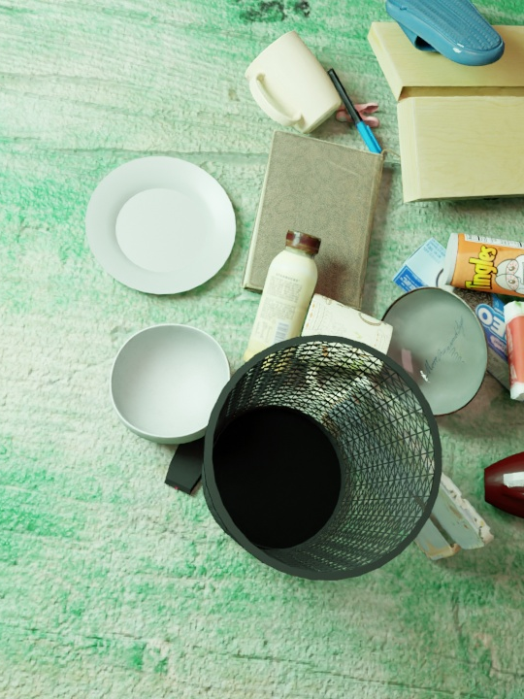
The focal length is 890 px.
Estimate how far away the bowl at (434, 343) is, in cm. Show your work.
Edge pixels: (401, 295), (477, 393)
Actual span parallel to the image plane ≈ 14.6 cm
Span in the image = sqrt((477 - 401)^2 + (393 - 295)^2) = 124 px
Depth = focal length * actual span / span in the image = 890 * 14.6 / 124 = 104.8 cm
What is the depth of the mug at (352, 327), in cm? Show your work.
Edge pixels: (307, 314), (392, 332)
Actual span parallel to the image plane ≈ 10.1 cm
Span in the image = sqrt((392 - 307)^2 + (332 - 314)^2) = 87 px
Depth = focal length * actual span / span in the image = 890 * 10.1 / 87 = 103.3 cm
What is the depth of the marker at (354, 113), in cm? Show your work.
Edge pixels: (330, 68), (377, 153)
Actual span parallel to the image plane ≈ 12.2 cm
Span in the image = sqrt((377 - 330)^2 + (153 - 68)^2) = 97 px
Depth = focal length * actual span / span in the image = 890 * 12.2 / 97 = 111.9 cm
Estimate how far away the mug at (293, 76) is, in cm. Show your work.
Edge pixels: (263, 50), (321, 124)
Actual span parallel to the image plane ≈ 11.5 cm
Span in the image = sqrt((321 - 263)^2 + (124 - 50)^2) = 94 px
Depth = focal length * actual span / span in the image = 890 * 11.5 / 94 = 108.9 cm
